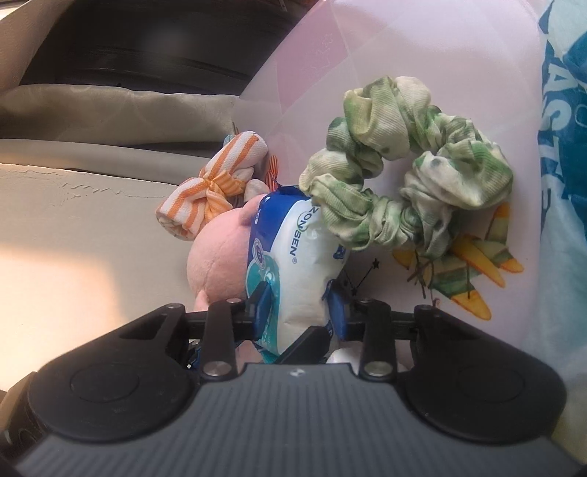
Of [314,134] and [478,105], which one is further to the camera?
[314,134]

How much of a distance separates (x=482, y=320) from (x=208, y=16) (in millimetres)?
661

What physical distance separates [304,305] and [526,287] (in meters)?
0.089

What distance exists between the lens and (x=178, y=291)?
29.8 cm

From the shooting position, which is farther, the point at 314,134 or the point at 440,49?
the point at 314,134

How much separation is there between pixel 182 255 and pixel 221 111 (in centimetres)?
21.2

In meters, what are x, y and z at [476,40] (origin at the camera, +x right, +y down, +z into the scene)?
(0.083, -0.088, 0.085)

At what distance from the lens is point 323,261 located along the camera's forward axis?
0.366ft

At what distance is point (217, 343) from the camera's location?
2.57 inches

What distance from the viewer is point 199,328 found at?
0.261 feet

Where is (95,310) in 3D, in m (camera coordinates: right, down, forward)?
(-0.229, 0.094, 0.236)

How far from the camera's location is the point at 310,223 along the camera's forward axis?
0.112 metres

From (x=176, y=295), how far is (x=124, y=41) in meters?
0.458

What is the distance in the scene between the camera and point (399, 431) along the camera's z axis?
0.041m

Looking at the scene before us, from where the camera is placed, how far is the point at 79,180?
0.241 m

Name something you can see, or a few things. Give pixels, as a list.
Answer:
- plush toy [217, 264]
- green scrunchie [403, 183]

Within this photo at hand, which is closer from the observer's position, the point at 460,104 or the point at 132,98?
the point at 460,104

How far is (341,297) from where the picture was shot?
105mm
